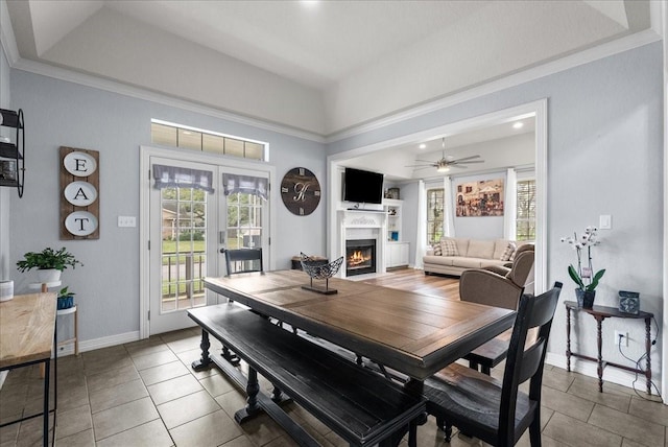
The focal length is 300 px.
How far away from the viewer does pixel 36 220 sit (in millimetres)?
2857

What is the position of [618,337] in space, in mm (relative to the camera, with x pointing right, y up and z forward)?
(2355, -946, 2514)

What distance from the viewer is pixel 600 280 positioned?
8.61 ft

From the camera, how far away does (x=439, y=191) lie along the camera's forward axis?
27.9 feet

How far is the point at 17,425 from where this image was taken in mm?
1935

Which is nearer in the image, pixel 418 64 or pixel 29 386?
pixel 29 386

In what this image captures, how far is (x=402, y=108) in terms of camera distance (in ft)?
13.1

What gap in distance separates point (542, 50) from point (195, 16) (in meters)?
3.30

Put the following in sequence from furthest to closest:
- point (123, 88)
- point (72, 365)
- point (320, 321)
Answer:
1. point (123, 88)
2. point (72, 365)
3. point (320, 321)

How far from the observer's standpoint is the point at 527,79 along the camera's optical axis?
3.03 m

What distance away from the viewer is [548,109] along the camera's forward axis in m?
2.89

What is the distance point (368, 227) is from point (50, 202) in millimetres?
5720

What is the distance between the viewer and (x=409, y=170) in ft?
27.2

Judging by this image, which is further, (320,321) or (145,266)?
(145,266)

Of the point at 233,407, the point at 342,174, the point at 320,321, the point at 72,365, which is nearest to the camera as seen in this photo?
the point at 320,321

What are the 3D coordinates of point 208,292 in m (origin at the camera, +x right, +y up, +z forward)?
(-1.65, -0.91, 3.97)

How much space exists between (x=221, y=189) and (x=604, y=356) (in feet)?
14.3

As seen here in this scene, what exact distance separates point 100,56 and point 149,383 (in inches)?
123

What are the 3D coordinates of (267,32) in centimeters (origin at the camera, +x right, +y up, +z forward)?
(-71, 203, 324)

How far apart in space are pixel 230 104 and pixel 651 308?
4708 mm

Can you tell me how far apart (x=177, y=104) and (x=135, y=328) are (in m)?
2.65

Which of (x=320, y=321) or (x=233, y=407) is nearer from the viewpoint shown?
(x=320, y=321)

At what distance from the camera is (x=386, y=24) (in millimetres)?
3098
